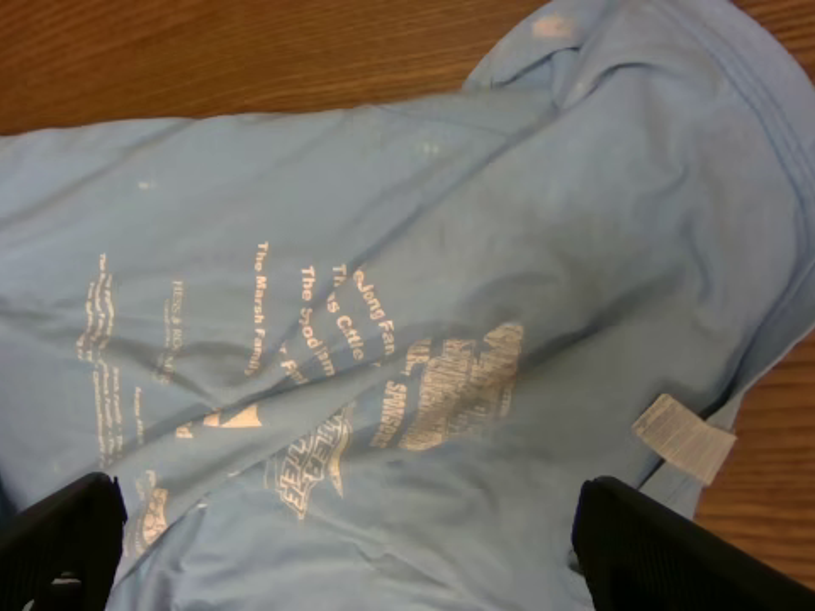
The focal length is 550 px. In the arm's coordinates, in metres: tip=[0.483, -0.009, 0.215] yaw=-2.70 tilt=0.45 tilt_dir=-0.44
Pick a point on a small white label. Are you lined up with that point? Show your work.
Small white label: pixel (690, 443)
Spot straight below the gripper: (467, 332)
Gap right in the picture ≈ 0.109 m
Gap up in the picture ≈ -0.047 m
Picture right, in the arm's axes = (cos(yaw), sin(yaw)) = (cos(-2.70), sin(-2.70)) = (-0.904, -0.427)
Picture up, in the arm's axes = (-sin(yaw), cos(yaw)) = (0.427, -0.904)
Move = gap right × picture right + gap up × picture up = 0.109 × (-0.904, -0.427) + (-0.047) × (0.427, -0.904) = (-0.119, -0.004) m
Goal = tip + move = (0.483, -0.009) + (-0.119, -0.004) = (0.364, -0.013) m
Length of the move = √((-0.119)² + (-0.004)²) = 0.119 m
Lined up (within 0.02 m)? 0.119 ≥ 0.02, so no
